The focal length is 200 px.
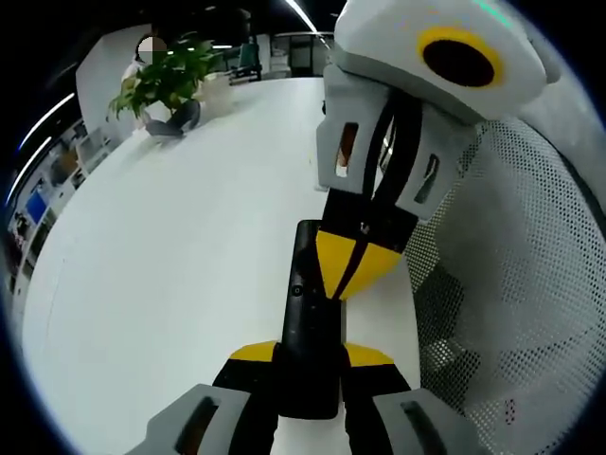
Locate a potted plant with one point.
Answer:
[166, 81]

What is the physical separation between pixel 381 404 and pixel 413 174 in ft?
0.342

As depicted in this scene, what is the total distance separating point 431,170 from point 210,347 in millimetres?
187

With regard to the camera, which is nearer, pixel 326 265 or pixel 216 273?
pixel 326 265

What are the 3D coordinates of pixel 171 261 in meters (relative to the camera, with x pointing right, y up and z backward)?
(-0.144, -0.018, -0.168)

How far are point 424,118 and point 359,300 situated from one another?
13.0 cm

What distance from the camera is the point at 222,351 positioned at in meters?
0.122

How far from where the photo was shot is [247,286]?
0.506ft

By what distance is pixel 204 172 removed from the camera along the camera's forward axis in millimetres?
261

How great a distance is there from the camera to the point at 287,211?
0.670ft

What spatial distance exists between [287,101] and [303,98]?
0.071 meters

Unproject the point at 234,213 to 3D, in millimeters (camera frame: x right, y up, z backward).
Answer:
(-85, 33, -205)

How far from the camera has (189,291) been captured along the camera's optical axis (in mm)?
149

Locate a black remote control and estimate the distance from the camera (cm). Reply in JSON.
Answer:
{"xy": [305, 261], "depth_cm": 15.5}

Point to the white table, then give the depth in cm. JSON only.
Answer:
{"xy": [170, 246], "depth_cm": 17.8}

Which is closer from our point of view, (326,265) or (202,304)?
(326,265)

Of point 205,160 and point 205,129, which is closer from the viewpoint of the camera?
point 205,160

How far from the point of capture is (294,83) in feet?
2.714

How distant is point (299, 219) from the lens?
0.198 metres

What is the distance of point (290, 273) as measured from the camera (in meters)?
0.154
